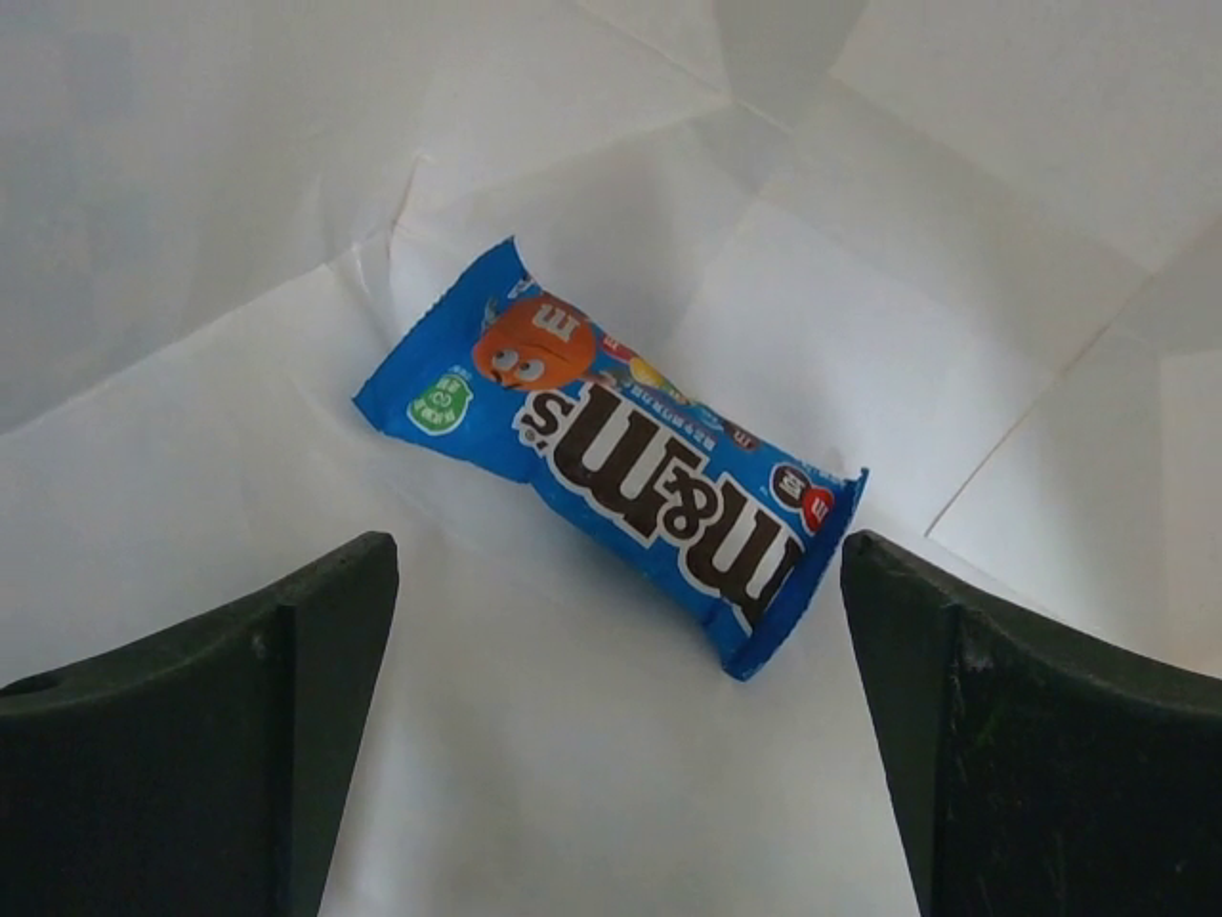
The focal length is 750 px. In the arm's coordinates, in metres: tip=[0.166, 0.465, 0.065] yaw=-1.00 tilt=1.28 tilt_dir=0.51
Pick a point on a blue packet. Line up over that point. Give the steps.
Blue packet: pixel (503, 381)
Going straight down, the gripper lands at: (580, 601)
Offset right in the picture ≈ -0.024 m
Offset up in the picture ≈ 0.059 m
Picture right, in the arm's axes = (cos(yaw), sin(yaw)) = (cos(-1.00), sin(-1.00)) = (0.540, -0.841)
Picture up, in the arm's axes = (-sin(yaw), cos(yaw)) = (0.841, 0.540)
Move = offset right * picture right + offset up * picture up = -0.024 * (0.540, -0.841) + 0.059 * (0.841, 0.540) = (0.037, 0.052) m
New position = tip + move = (0.166, 0.465) + (0.037, 0.052) = (0.203, 0.517) m
Length of the move = sqrt(0.037^2 + 0.052^2) = 0.064 m
Lined up before moving (within 0.02 m)? 0.064 >= 0.02, so no
